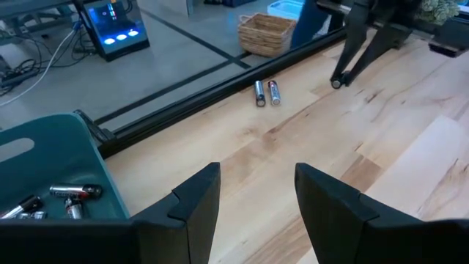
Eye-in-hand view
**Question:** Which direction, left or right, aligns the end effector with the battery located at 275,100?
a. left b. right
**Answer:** b

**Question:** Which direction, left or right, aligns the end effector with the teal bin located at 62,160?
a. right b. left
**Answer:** b

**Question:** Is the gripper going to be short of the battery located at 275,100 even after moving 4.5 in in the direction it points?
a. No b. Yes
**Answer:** b

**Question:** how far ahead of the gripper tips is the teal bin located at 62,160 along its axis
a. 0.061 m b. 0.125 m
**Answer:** b

